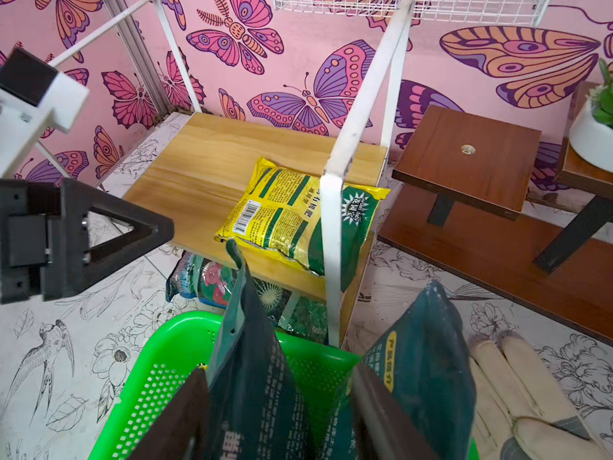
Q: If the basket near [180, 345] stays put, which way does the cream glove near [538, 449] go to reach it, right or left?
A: Left.
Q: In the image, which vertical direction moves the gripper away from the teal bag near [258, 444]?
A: Up.
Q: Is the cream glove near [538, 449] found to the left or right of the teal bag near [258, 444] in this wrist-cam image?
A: Right.
